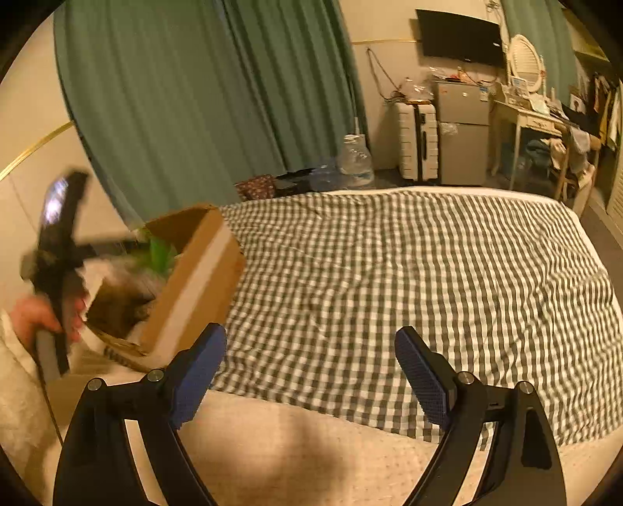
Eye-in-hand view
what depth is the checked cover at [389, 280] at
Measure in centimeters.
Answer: Close to 36.0 cm.
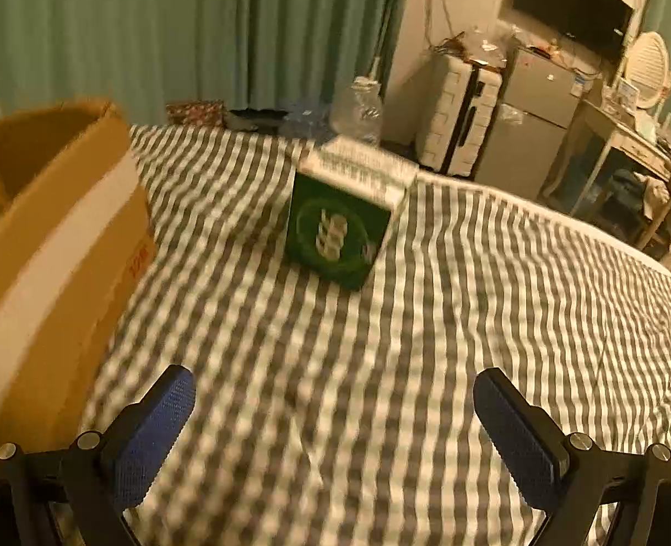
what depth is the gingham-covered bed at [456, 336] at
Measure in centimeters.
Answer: Close to 23.1 cm.
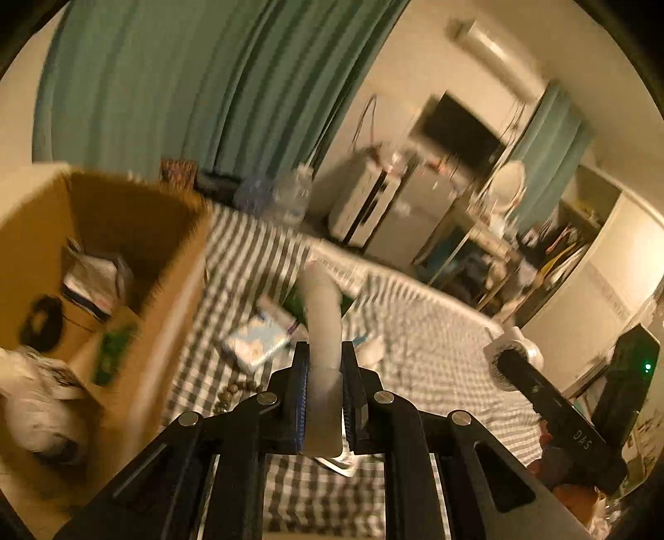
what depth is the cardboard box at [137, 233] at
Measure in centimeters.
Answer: Close to 21.9 cm.
